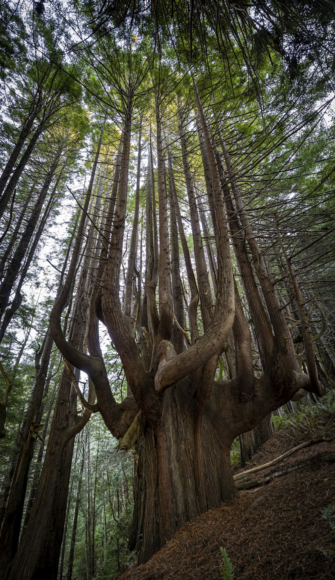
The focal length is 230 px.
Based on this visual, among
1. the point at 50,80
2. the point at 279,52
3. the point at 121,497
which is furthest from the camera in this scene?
the point at 121,497

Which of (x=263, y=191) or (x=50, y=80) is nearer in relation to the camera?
(x=263, y=191)

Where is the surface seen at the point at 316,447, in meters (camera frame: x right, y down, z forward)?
(2.69, 2.84, 4.21)

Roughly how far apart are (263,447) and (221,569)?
207 inches

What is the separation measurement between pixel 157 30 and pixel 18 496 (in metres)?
7.66

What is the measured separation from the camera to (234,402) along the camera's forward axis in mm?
4043

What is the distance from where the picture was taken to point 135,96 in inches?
219

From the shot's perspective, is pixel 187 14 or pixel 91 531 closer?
pixel 187 14

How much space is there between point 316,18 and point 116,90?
13.2 ft

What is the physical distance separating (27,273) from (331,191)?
1105 centimetres

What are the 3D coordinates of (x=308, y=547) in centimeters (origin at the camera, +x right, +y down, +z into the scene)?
(95, 174, 157)

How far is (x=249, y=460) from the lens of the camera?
599cm

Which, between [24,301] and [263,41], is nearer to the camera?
[263,41]

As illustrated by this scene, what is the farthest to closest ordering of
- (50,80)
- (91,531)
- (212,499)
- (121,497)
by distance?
(91,531) > (121,497) > (50,80) > (212,499)

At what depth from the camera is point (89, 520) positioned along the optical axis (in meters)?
11.0

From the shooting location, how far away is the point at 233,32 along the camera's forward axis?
208 centimetres

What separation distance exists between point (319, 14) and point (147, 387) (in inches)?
185

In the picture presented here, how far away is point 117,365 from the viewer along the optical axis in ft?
30.2

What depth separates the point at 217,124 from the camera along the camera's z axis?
4914 mm

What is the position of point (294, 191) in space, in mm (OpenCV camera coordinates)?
(3219, -2498, 5902)

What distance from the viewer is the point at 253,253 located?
14.5 feet

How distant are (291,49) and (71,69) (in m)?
6.26

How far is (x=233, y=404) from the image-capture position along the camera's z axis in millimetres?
4039
